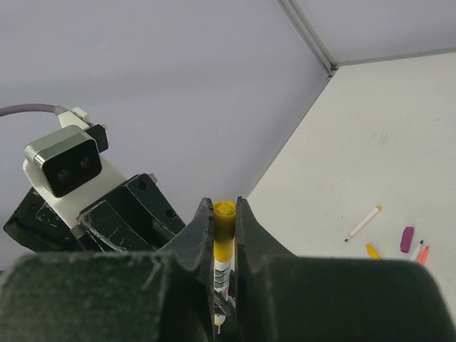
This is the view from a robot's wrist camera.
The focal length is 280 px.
The left/right displacement of the purple cap at pixel 407,235 relative to the tool tip is 284 mm right.
Measured from the fingertips, the yellow cap at pixel 224,208 is 24 mm away.
Counting only the direction the gripper points, the purple cap at pixel 407,235 is ahead of the jaw tips by 119 mm.
